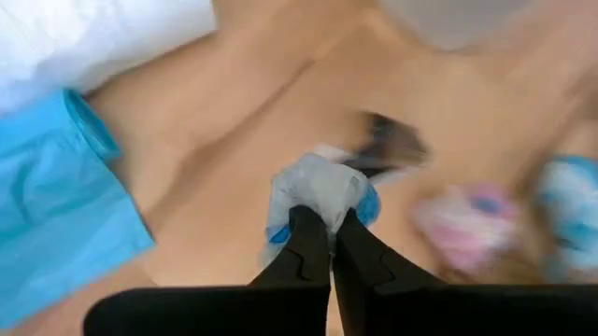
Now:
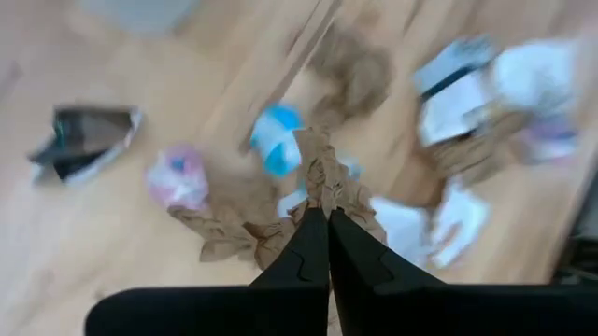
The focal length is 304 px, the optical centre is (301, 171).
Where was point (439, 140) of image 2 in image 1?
out of view
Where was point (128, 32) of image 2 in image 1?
[421, 45]
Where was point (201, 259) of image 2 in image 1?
hidden
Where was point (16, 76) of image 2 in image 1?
[310, 68]
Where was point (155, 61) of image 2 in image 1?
[441, 80]
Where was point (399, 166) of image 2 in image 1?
out of view
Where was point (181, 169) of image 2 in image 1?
[492, 213]
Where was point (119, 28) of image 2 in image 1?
[413, 39]
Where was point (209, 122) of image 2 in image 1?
[481, 160]
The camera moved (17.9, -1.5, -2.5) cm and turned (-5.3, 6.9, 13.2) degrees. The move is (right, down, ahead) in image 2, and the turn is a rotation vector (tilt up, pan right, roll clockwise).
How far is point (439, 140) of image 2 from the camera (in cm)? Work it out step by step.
Same point in image 1: out of view, so can't triangulate
Estimated depth ≈ 29.7 cm
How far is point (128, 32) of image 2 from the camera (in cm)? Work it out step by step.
Same point in image 1: (421, 45)
Lens distortion: small
Without the rotation = (421, 45) rotated by (5.3, -6.9, -13.2) degrees = (350, -5)
Disparity in x = 350 - 128 = 222 px
Pixels from centre = 350 - 301 = 49 px
Depth = (focal length * move right - pixels from centre * move ahead) / disparity = (304 * 17.9 - 49 * (-2.5)) / 222 = (5441.6 - (-122.5)) / 222 = 5564.1 / 222 = 25.1 cm
